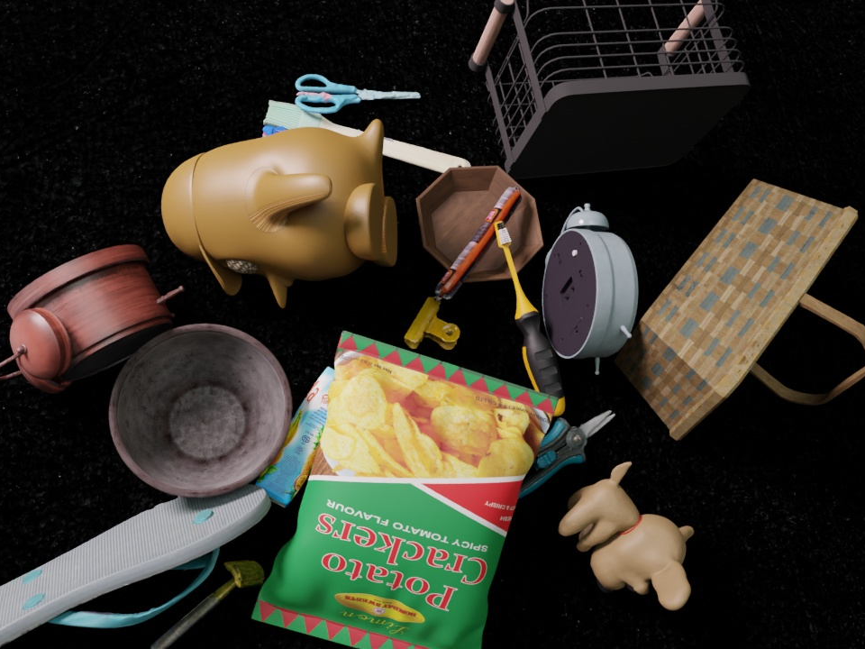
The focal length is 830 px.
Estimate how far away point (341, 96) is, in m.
0.855
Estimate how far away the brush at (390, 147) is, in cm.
85.0
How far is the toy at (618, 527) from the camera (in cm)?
74.3
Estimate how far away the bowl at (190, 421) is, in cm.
70.9
